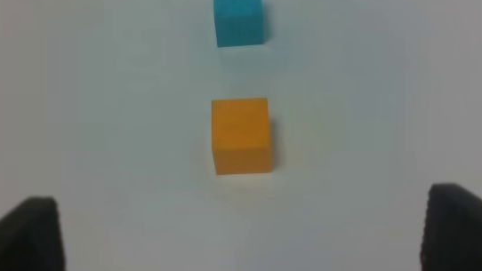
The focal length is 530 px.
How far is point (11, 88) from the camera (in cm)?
44.7
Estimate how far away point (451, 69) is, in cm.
43.1
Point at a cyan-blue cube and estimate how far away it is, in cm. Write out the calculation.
Pixel: (238, 6)
Edges: (214, 14), (264, 11)
Size in the image = √((264 − 214)² + (14 − 11)²) = 50 px
Physical size ≈ 4.0 cm
Depth = focal length × physical size ÷ size in the image = 530 × 4.0 ÷ 50 = 42.4 cm
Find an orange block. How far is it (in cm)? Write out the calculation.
Pixel: (240, 120)
Edges: (239, 100), (242, 173)
Size in the image = √((242 − 239)² + (173 − 100)²) = 73 px
Physical size ≈ 5.2 cm
Depth = focal length × physical size ÷ size in the image = 530 × 5.2 ÷ 73 = 37.8 cm
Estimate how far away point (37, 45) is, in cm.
47.5
